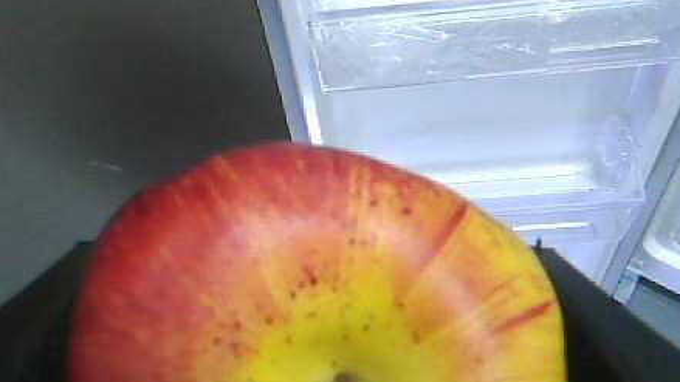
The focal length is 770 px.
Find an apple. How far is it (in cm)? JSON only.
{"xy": [309, 327], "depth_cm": 9.2}
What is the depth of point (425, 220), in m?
0.10
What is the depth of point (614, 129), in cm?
72.0
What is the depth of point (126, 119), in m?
1.43
